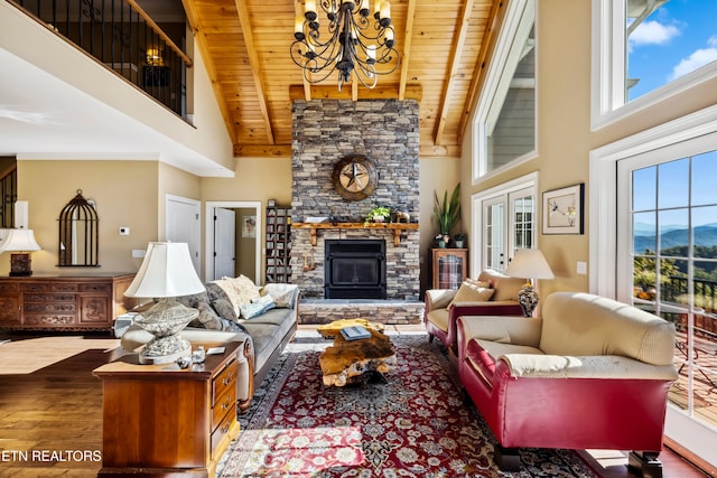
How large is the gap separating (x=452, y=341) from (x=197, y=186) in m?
5.66

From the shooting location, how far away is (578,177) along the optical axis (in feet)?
10.5

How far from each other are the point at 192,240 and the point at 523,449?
615cm

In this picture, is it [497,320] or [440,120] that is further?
[440,120]

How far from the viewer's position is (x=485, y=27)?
16.6 ft

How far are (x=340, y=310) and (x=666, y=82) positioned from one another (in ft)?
14.8

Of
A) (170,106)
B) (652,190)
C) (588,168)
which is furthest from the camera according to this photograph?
(170,106)

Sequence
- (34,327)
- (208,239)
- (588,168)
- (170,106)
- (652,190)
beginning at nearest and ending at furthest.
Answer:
(652,190) < (588,168) < (34,327) < (170,106) < (208,239)

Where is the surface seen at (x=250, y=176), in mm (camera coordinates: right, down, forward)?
(-2158, -1252, 6973)

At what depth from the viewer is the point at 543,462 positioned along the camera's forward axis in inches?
84.2

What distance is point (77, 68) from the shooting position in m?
3.04

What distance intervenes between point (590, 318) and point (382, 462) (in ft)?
5.57

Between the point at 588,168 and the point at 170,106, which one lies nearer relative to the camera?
the point at 588,168

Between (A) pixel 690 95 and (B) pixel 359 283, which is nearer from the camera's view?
(A) pixel 690 95

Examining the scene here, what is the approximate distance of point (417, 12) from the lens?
4.86m

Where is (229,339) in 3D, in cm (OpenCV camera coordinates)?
(-95, 74, 256)

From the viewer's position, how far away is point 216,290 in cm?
344

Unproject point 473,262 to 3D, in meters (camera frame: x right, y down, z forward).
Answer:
(2.01, 0.41, 6.12)

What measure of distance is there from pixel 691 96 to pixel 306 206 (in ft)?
16.0

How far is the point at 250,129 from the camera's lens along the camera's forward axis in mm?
6703

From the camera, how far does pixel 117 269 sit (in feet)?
17.6

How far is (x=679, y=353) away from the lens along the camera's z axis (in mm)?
2312

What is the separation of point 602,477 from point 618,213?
1946 mm
